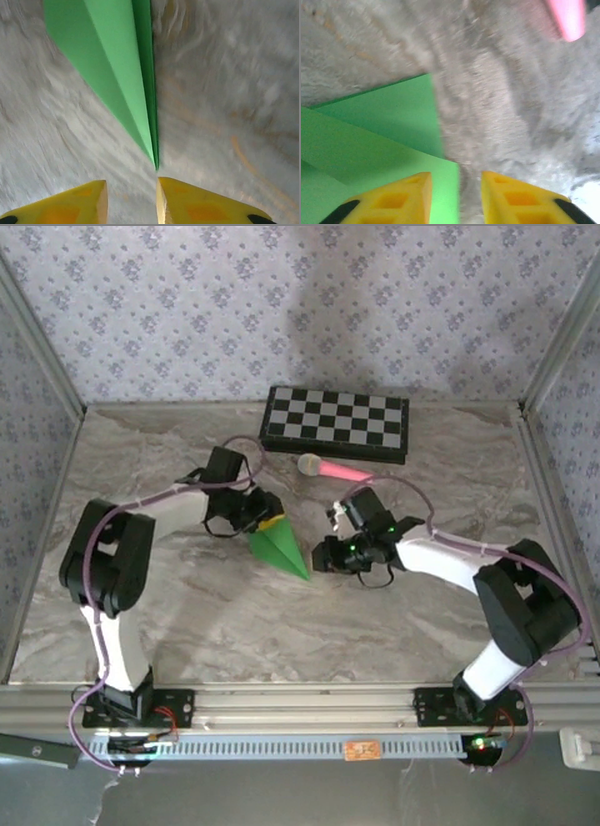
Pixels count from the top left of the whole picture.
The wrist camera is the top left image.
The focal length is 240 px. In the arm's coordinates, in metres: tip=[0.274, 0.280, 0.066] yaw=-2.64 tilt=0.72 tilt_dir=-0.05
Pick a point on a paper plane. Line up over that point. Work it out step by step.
Paper plane: at (110, 44)
Going straight down, the gripper lands at: (186, 155)
Offset right in the image ~ -0.052 m
Offset up in the image ~ 0.066 m
Image right, in the arm's axes = (cos(yaw), sin(yaw)) = (cos(-2.64), sin(-2.64)) = (-0.877, -0.481)
Image up, in the arm's axes = (-sin(yaw), cos(yaw)) = (0.481, -0.877)
Move = offset right * image right + offset up * image up = -0.052 * (-0.877, -0.481) + 0.066 * (0.481, -0.877) = (0.077, -0.033) m
Target = tip + move = (0.274, 0.280) + (0.077, -0.033) = (0.351, 0.247) m
Length of the move = sqrt(0.077**2 + (-0.033)**2) = 0.084 m
Lined up already (within 0.02 m)? 0.084 >= 0.02, so no
